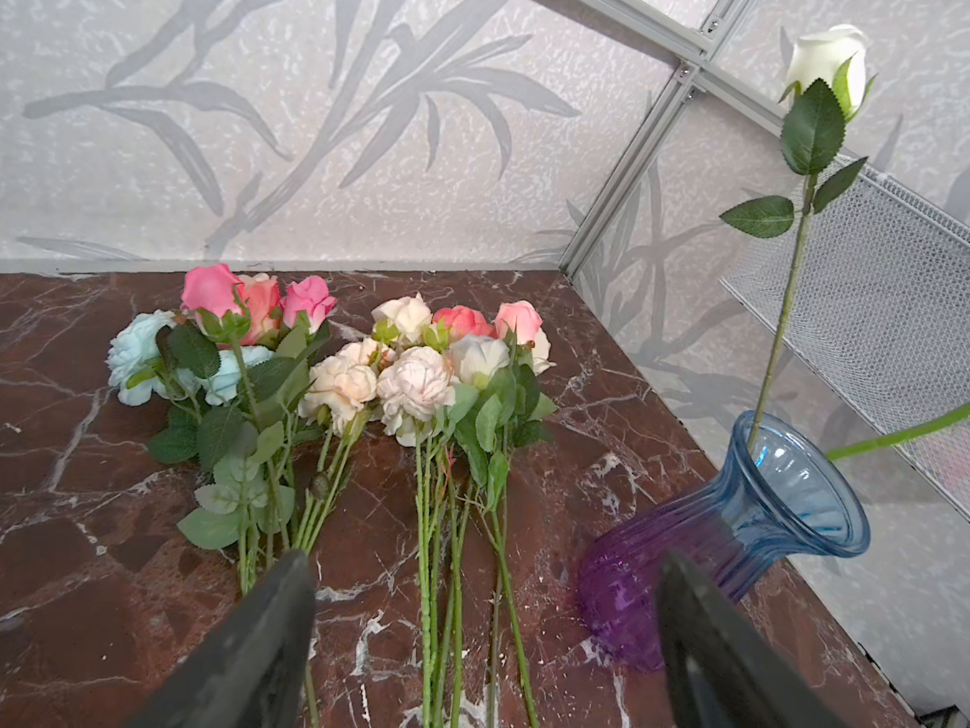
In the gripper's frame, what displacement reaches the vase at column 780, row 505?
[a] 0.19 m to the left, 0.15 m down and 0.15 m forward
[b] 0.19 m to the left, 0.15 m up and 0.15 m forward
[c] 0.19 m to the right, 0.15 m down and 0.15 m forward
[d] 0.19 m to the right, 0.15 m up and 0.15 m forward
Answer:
[c] 0.19 m to the right, 0.15 m down and 0.15 m forward
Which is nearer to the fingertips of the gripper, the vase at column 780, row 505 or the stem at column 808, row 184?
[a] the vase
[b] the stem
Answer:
[a] the vase
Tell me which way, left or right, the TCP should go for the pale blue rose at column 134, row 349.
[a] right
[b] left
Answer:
[b] left
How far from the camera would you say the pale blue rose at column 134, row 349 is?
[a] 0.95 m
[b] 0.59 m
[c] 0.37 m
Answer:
[c] 0.37 m
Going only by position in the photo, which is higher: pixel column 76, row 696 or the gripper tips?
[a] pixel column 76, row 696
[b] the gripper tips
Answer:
[b] the gripper tips
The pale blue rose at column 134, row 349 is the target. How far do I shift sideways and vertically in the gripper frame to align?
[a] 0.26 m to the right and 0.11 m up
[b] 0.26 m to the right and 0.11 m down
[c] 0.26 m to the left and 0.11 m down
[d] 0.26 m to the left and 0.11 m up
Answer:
[c] 0.26 m to the left and 0.11 m down
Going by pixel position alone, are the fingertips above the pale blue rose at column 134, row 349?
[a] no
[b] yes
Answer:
[a] no
